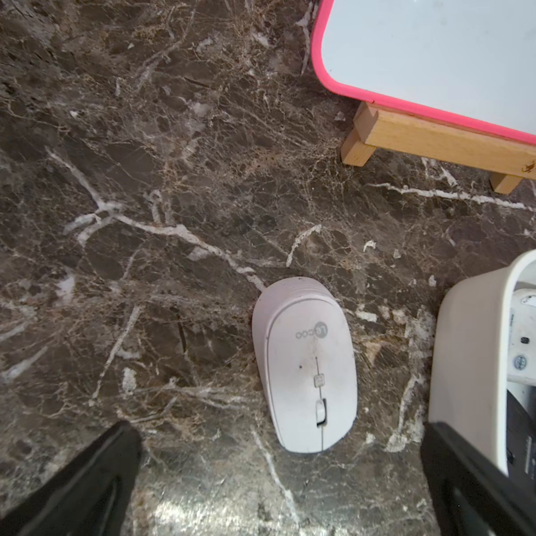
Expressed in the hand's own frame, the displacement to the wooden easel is 6.4 centimeters right, 7.6 centimeters up and 13.5 centimeters forward.
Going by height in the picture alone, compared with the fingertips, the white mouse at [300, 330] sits higher.
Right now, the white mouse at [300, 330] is 7.8 centimeters from the gripper tips.
